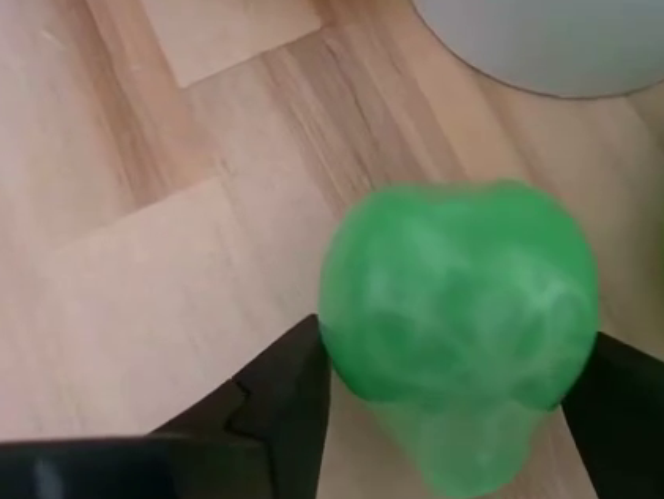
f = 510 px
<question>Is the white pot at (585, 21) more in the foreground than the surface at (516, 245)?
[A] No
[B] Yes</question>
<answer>[A] No</answer>
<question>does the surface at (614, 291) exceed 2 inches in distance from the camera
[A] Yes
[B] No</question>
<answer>[A] Yes</answer>
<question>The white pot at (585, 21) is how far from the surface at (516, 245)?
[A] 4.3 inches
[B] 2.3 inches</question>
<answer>[B] 2.3 inches</answer>
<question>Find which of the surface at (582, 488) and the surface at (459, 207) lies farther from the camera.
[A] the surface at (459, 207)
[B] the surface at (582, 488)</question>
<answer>[B] the surface at (582, 488)</answer>
